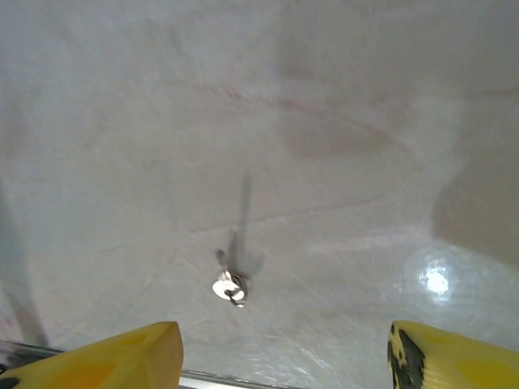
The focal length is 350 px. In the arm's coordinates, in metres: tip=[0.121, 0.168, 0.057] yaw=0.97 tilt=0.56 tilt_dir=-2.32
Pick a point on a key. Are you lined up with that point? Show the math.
Key: pixel (230, 288)
Where the gripper would land: (350, 259)
Error right in the image ≈ -0.059 m
Error up in the image ≈ -0.032 m
Image right, in the arm's axes = (cos(yaw), sin(yaw)) = (cos(0.97), sin(0.97)) = (0.565, 0.825)
Image up, in the arm's axes = (-sin(yaw), cos(yaw)) = (-0.825, 0.565)
Move = error right × image right + error up × image up = -0.059 × (0.565, 0.825) + (-0.032) × (-0.825, 0.565) = (-0.007, -0.067) m
New position = tip + move = (0.121, 0.168) + (-0.007, -0.067) = (0.114, 0.101) m
Length of the move = √((-0.007)² + (-0.067)²) = 0.067 m
Lined up (within 0.02 m)? 0.067 ≥ 0.02, so no
